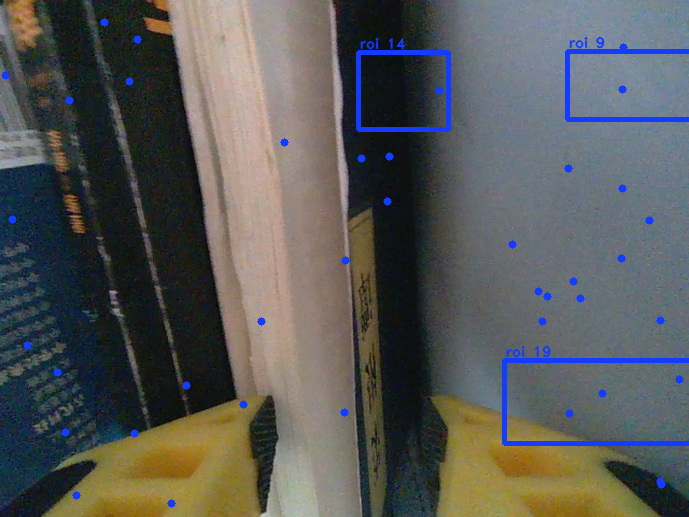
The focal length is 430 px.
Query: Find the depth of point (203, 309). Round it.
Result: The camera is 9 centimetres from point (203, 309).
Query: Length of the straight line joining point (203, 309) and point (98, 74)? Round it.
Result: About 5 centimetres apart.
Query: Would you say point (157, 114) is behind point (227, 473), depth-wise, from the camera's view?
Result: yes
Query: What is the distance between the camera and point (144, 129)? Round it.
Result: Point (144, 129) sits about 8 centimetres away.
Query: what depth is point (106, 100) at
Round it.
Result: Maybe 8 centimetres.
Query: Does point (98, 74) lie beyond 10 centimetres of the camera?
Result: no
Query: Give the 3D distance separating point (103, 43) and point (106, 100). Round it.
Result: Around 1 centimetre, point to point.
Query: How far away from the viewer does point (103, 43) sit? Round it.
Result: About 8 centimetres.
